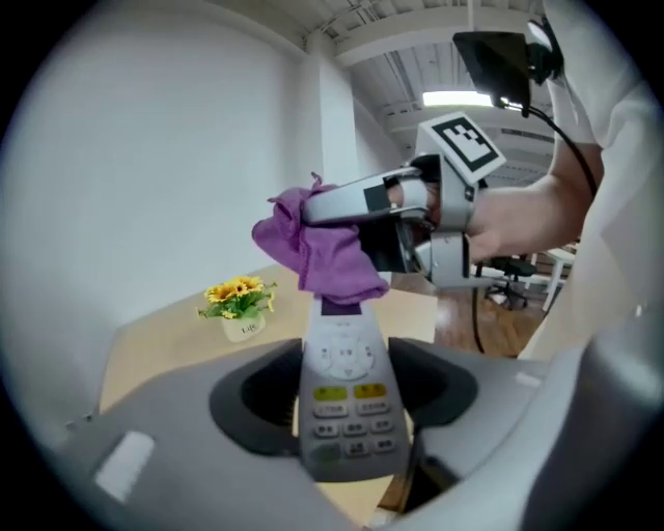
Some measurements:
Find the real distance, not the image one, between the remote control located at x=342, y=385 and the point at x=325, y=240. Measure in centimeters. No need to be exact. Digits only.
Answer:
10
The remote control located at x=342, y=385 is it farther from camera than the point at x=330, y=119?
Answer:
No
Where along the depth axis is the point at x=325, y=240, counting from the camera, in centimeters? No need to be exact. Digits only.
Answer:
13
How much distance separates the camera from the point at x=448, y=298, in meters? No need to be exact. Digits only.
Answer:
1.68
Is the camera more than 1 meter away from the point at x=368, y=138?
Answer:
Yes
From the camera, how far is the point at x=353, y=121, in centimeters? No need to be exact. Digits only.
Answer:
114
